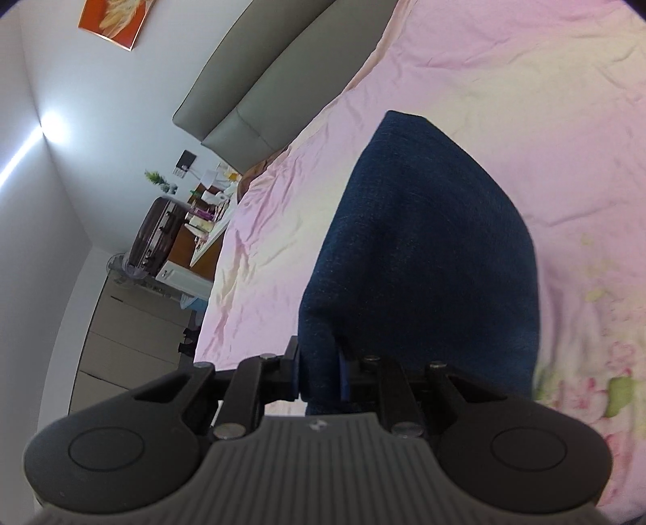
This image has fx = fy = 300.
depth of point (499, 129) (metres): 0.39
point (274, 174) distance from lens (metres): 1.09
extra camera distance point (100, 218) compared to point (169, 83) (metres): 1.02
